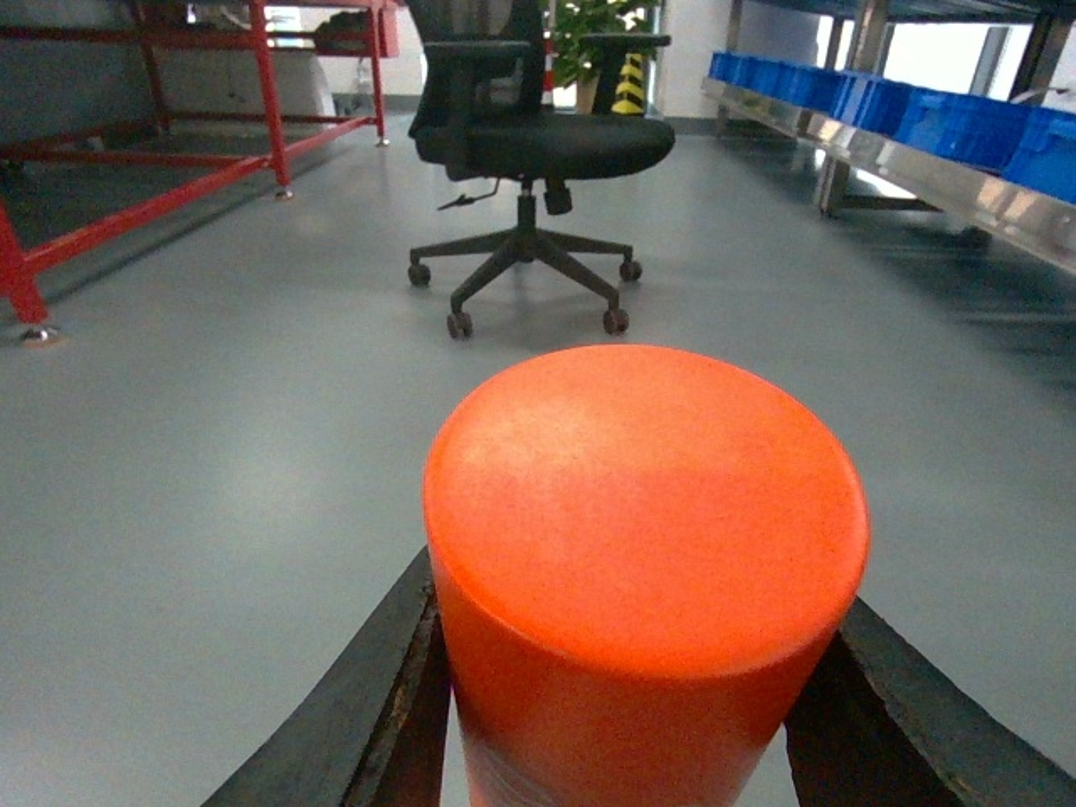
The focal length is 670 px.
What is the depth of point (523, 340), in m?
1.53
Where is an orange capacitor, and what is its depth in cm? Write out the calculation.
Pixel: (649, 553)
Edge pixels: (434, 575), (863, 575)
Size in the image = 863 - 434 = 429 px
Real size ≈ 4.0 cm
Distance = focal length × real size / size in the image = 670 × 4.0 / 429 = 6.2 cm
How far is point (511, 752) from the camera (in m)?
0.07
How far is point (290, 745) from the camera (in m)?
0.06
